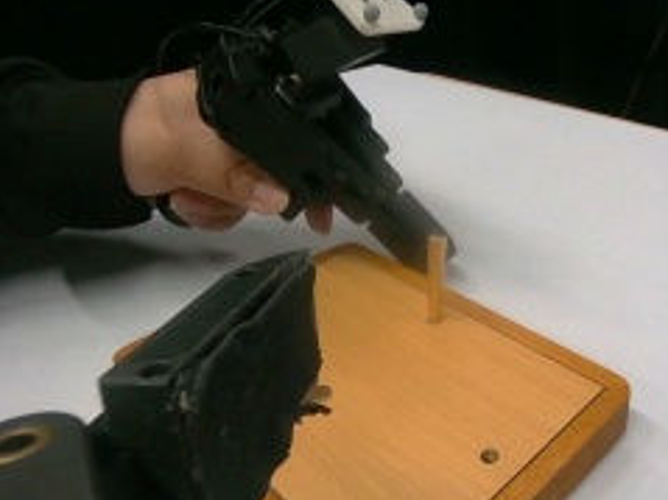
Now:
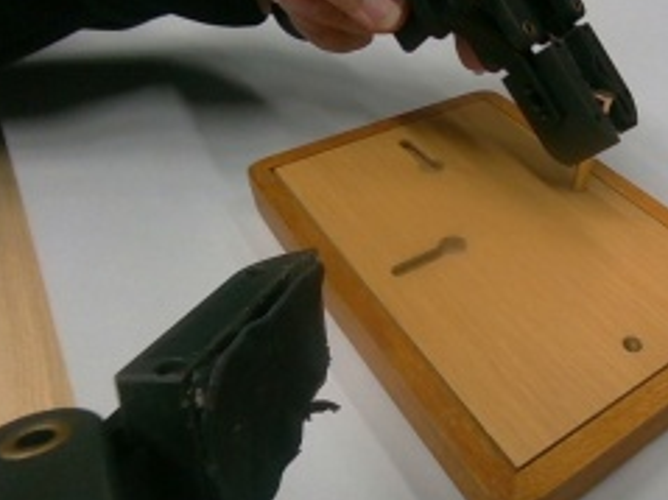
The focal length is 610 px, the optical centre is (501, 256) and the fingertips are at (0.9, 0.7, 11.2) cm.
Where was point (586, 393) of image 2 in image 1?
out of view
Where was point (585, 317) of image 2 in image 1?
[445, 438]
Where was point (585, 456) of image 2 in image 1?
out of view
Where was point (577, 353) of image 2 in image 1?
[439, 475]
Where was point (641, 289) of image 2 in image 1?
[494, 402]
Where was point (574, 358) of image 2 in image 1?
[436, 481]
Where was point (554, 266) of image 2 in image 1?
[415, 396]
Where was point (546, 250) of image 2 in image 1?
[406, 382]
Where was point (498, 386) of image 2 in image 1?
out of view
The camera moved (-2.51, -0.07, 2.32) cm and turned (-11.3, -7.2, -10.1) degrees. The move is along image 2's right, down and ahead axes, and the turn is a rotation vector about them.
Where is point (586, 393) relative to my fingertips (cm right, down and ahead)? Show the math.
Same point in image 1: out of view, so can't triangulate
Depth ≈ 16.4 cm
Right of the camera = (x − centre x) × depth ÷ focal length = (586 − 501) × 16.4 ÷ 610 = 2.3 cm
Down from the camera = (y − centre y) × depth ÷ focal length = (393 − 256) × 16.4 ÷ 610 = 3.7 cm
From the fingertips = (right, down, depth) − fingertips = (2.3, 3.7, 16.4) − (0.9, 0.7, 11.2) = (1.4, 3.0, 5.2) cm
Is that point where the fingertips would close? no
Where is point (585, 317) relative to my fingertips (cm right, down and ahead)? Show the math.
Same point in image 1: (445, 438)
Lens distortion: small
Corrected for the turn = (445, 438) rotated by (11.3, 7.2, 10.1) degrees = (503, 307)
Parallax in x = 503 − 585 = -82 px
Pixels from centre = 503 − 501 = 2 px
Depth = (focal length × move right − pixels from centre × move ahead) ÷ parallax = (610 × (-2.51) − 2 × 2.32) ÷ (-82) = (-1531.1 − 4.64) ÷ (-82) = -1535.74 ÷ (-82) = 18.7 cm
Right of the camera = (x − centre x) × depth ÷ focal length = (585 − 501) × 18.7 ÷ 610 = 2.6 cm
Down from the camera = (y − centre y) × depth ÷ focal length = (317 − 256) × 18.7 ÷ 610 = 1.9 cm
From the fingertips = (right, down, depth) − fingertips = (2.6, 1.9, 18.7) − (0.9, 0.7, 11.2) = (1.7, 1.2, 7.5) cm
Is that point where the fingertips would close? no
